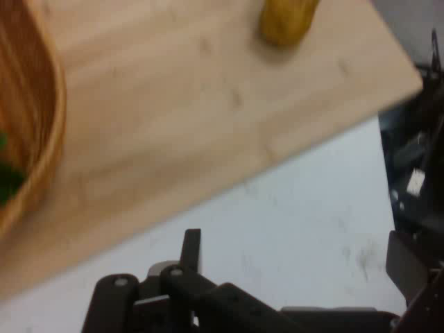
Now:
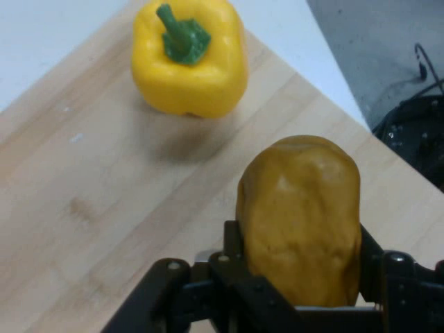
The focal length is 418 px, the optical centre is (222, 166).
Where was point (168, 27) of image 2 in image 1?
out of view
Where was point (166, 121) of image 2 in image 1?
out of view
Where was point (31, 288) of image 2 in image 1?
[133, 11]
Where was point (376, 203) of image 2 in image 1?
[343, 28]
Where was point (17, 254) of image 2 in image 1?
out of view
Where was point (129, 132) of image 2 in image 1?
out of view
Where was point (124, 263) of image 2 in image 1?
[188, 15]
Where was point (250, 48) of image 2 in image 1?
out of view
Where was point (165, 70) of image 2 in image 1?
out of view
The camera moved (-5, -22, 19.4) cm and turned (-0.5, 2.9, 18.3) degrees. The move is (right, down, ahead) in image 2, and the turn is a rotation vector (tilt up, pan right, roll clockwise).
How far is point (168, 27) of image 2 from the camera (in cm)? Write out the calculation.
In image 1: out of view, so can't triangulate
Depth by eye: about 22.7 cm
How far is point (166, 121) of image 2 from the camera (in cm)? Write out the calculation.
In image 1: out of view, so can't triangulate
Depth by eye: about 31.4 cm
